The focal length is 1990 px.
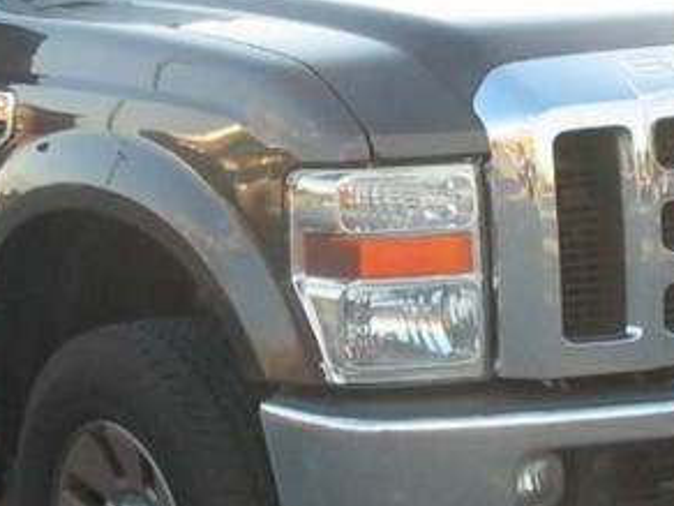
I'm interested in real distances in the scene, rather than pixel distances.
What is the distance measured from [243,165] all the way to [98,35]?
0.62 metres

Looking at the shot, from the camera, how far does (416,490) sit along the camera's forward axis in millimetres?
3242

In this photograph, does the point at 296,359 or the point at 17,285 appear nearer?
the point at 296,359

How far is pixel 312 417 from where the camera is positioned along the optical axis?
3.30 m

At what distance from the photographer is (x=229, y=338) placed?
3545 mm

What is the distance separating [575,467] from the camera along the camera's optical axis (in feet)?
10.9

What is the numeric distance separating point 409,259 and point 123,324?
766 mm

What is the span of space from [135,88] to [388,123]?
62 centimetres

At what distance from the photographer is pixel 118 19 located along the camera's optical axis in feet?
13.0

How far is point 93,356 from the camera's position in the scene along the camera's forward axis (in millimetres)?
3747

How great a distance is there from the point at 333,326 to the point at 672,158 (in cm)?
64

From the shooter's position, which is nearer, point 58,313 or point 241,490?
point 241,490

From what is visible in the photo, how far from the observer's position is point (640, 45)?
11.5 ft

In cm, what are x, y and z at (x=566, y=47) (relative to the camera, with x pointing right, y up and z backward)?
(40, 35, -345)

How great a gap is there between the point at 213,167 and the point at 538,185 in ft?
1.91

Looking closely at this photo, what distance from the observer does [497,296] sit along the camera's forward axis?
3293 mm

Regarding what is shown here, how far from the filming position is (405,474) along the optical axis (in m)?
3.23

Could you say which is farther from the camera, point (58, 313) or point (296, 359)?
point (58, 313)

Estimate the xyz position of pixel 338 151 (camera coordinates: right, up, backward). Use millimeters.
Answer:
(2, 168, -3294)

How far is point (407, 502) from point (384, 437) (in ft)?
0.38

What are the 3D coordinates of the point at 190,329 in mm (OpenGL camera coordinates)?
(-273, -142, -3701)
